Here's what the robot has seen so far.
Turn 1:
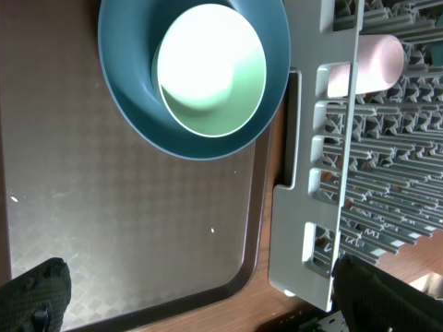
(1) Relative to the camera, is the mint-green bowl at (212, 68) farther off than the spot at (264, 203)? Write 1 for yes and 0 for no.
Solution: 0
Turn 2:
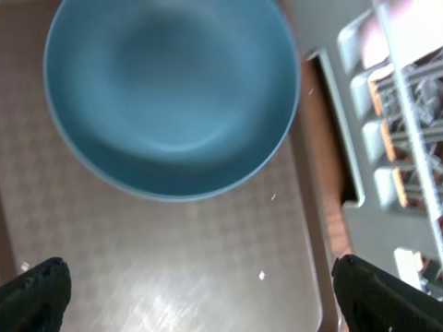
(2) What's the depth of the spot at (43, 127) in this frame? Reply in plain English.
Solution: The depth of the spot at (43, 127) is 25.6 cm.
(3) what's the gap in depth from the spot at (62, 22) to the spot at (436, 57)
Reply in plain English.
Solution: Relative to the spot at (62, 22), the spot at (436, 57) is further back by 9.9 cm.
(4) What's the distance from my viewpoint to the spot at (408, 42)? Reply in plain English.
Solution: The distance from the camera to the spot at (408, 42) is 23.8 cm.
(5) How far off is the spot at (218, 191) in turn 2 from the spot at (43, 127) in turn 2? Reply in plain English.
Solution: A straight line from the spot at (43, 127) in turn 2 to the spot at (218, 191) in turn 2 would be 16.6 cm long.
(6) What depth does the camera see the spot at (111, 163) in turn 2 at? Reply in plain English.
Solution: In camera coordinates, the spot at (111, 163) in turn 2 has a depth of 23.8 cm.
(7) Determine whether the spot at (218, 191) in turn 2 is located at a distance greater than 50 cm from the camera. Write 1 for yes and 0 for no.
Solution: 0
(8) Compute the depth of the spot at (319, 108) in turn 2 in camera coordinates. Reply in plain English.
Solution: The spot at (319, 108) in turn 2 sits 31.3 cm from the camera.
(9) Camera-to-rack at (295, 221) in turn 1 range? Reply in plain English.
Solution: The rack at (295, 221) in turn 1 sits 40.1 cm from the camera.
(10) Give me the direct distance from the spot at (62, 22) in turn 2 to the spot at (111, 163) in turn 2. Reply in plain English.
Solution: The distance from the spot at (62, 22) in turn 2 to the spot at (111, 163) in turn 2 is 11.5 cm.
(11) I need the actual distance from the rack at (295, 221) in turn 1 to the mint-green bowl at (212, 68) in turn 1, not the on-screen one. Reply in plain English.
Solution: The straight-line distance between the rack at (295, 221) in turn 1 and the mint-green bowl at (212, 68) in turn 1 is 22.2 cm.
